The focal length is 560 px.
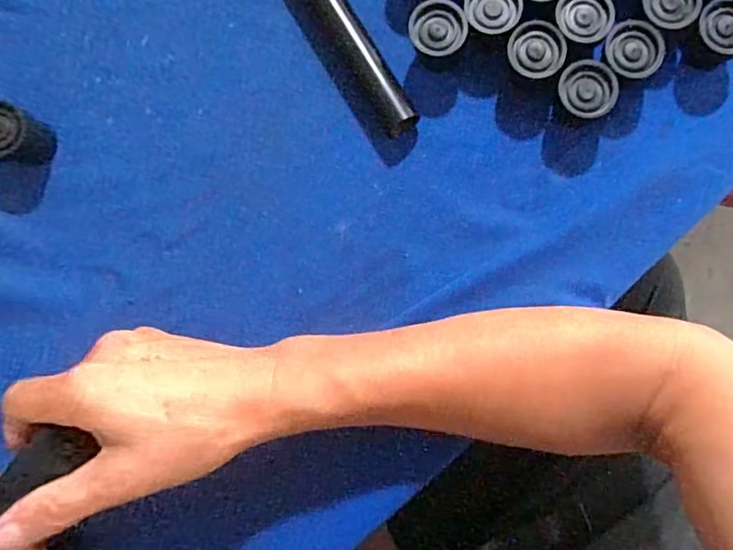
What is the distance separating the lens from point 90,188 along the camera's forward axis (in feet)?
1.325

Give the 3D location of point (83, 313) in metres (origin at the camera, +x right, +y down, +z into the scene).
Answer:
(-0.179, 0.024, 0.399)

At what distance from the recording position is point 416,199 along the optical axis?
365 mm

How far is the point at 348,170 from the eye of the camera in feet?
1.232

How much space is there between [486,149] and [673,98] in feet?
0.417

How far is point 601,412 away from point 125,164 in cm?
33.7

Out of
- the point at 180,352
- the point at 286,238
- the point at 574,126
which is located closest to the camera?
the point at 180,352

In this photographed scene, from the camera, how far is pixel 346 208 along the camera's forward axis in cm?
37.5

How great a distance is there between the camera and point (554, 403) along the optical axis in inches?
11.19

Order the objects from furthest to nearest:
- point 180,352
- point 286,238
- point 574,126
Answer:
point 286,238
point 574,126
point 180,352

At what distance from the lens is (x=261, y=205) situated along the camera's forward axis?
0.389 metres

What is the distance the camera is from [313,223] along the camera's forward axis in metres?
0.381

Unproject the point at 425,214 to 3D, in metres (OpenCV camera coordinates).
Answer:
(0.040, -0.040, 0.364)

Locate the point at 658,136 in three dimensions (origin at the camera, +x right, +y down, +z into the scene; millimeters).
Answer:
(191, -91, 339)

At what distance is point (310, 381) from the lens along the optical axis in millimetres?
297

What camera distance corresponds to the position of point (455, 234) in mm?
360

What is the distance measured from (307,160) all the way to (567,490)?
32.0cm

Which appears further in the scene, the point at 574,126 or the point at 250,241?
the point at 250,241

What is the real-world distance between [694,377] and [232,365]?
0.766 feet

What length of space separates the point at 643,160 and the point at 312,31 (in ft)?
0.762

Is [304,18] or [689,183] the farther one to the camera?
[304,18]

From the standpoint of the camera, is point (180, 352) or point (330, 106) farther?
point (330, 106)

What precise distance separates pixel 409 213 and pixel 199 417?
0.170 metres
